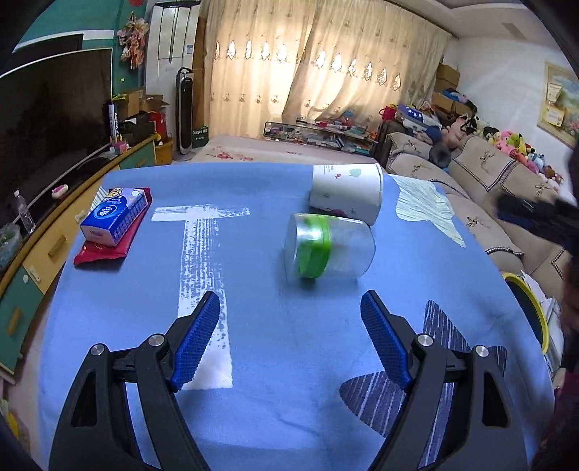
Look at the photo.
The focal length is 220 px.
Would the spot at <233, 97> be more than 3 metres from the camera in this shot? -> No.
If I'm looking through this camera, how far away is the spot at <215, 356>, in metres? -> 0.13 metres from the camera.
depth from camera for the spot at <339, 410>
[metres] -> It's about 0.11 metres away.
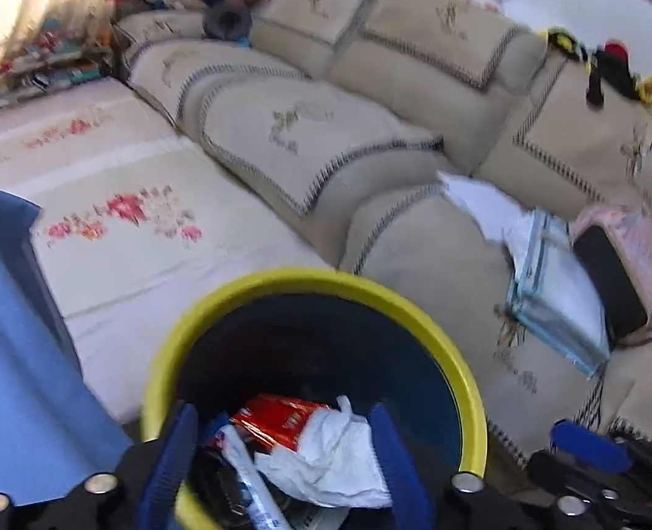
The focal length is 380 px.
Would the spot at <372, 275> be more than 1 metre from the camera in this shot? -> No.
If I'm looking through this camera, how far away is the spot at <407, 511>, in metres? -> 0.07 metres from the camera.
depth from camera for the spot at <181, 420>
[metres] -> It's about 0.09 metres away.
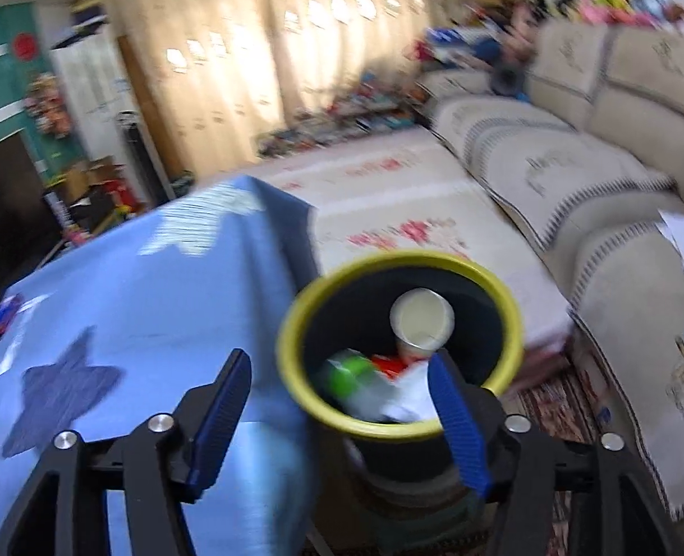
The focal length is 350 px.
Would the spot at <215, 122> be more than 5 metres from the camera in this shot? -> No.
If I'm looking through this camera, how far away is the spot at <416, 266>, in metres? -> 0.40 metres from the camera.
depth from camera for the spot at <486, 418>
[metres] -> It's about 0.08 metres away.
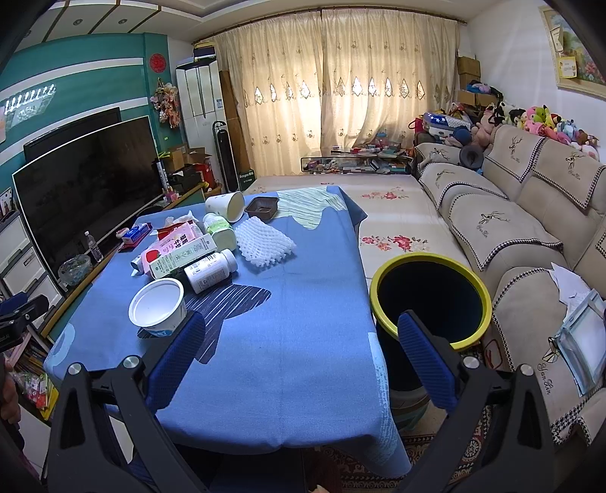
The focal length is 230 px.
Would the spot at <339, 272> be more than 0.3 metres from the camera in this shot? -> Yes.
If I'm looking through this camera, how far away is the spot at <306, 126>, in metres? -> 2.67 metres from the camera.
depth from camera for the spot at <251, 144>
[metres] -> It's about 2.85 metres away.
